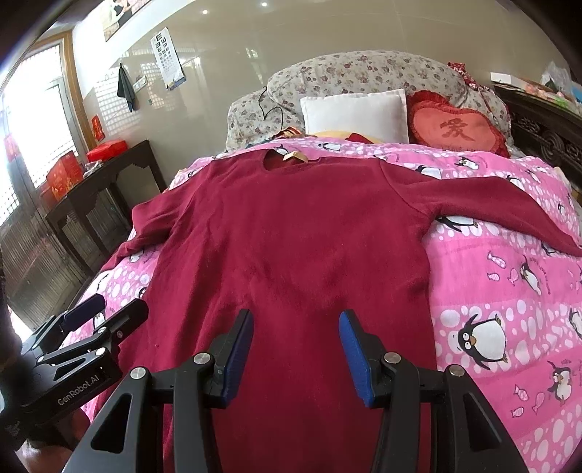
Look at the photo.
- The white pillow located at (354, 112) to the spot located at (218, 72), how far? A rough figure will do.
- ~94 cm
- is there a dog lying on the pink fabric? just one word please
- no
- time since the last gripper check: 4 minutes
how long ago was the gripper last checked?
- 4 minutes ago
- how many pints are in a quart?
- 2 pints
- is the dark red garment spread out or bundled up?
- spread out flat
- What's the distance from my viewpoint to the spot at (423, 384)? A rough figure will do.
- ~6 cm
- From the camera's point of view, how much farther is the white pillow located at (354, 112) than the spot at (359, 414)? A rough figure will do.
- ~52 cm
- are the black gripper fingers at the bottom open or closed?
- they're open, with a wide gap between them.
